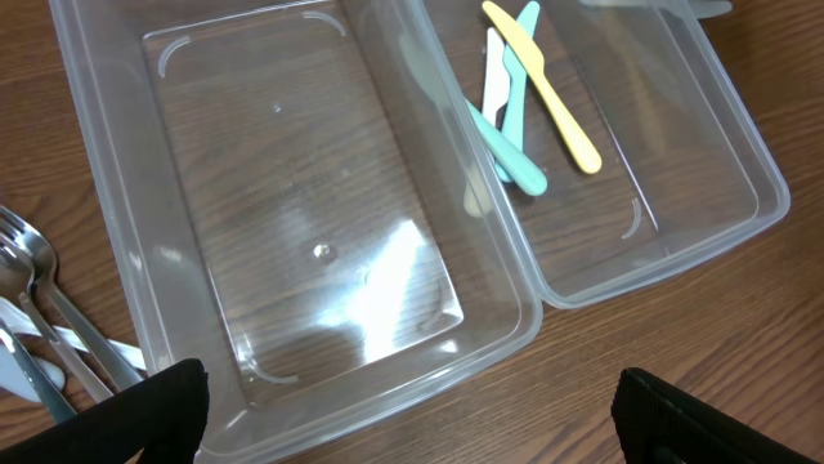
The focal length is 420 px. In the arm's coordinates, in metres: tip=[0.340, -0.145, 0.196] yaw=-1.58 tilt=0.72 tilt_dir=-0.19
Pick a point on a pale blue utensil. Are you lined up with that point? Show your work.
Pale blue utensil: at (528, 18)
Going straight down, the gripper lands at: (363, 354)
Offset right in the picture ≈ 0.131 m
Offset up in the picture ≈ 0.287 m
Picture right, in the arm's axes = (cos(yaw), sin(yaw)) = (cos(-1.58), sin(-1.58)) = (-0.009, -1.000)
Picture up, in the arm's axes = (-sin(yaw), cos(yaw)) = (1.000, -0.009)
Move = offset right * picture right + offset up * picture up = 0.131 * (-0.009, -1.000) + 0.287 * (1.000, -0.009) = (0.286, -0.134) m
Target = tip + move = (0.340, -0.145) + (0.286, -0.134) = (0.626, -0.279) m
Length of the move = sqrt(0.286^2 + (-0.134)^2) = 0.316 m
Lined up (within 0.02 m)? 0.316 >= 0.02, so no
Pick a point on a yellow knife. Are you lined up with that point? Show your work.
Yellow knife: at (582, 148)
Going straight down, the gripper lands at: (363, 354)
Offset right in the picture ≈ 0.170 m
Offset up in the picture ≈ 0.164 m
Picture right, in the arm's axes = (cos(yaw), sin(yaw)) = (cos(-1.58), sin(-1.58)) = (-0.009, -1.000)
Picture up, in the arm's axes = (-sin(yaw), cos(yaw)) = (1.000, -0.009)
Move = offset right * picture right + offset up * picture up = 0.170 * (-0.009, -1.000) + 0.164 * (1.000, -0.009) = (0.162, -0.171) m
Target = tip + move = (0.340, -0.145) + (0.162, -0.171) = (0.502, -0.316) m
Length of the move = sqrt(0.162^2 + (-0.171)^2) = 0.236 m
Lined up (within 0.02 m)? 0.236 >= 0.02, so no
